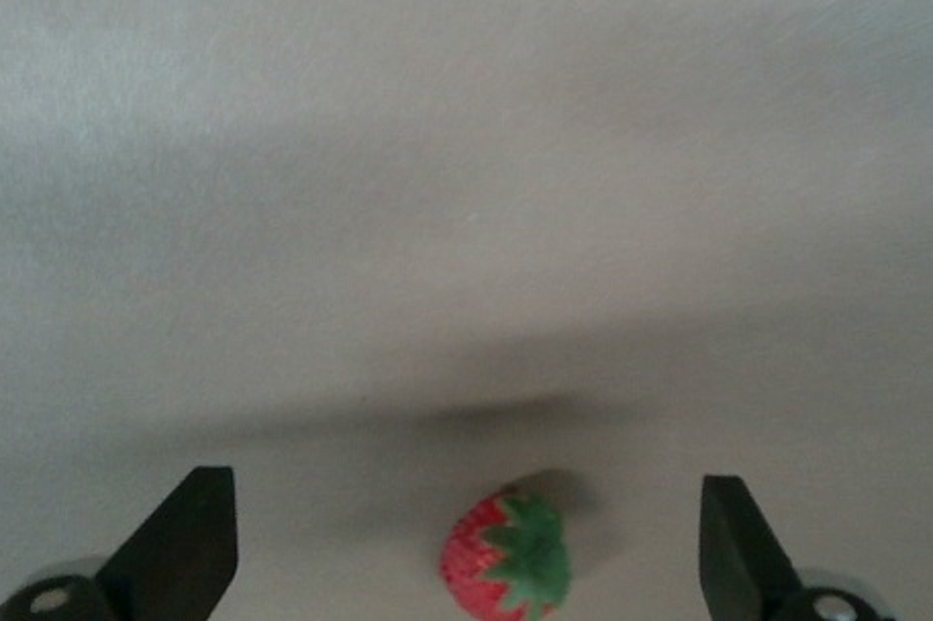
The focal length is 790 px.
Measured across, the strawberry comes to 1.2 in.
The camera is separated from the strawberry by 7.6 in.
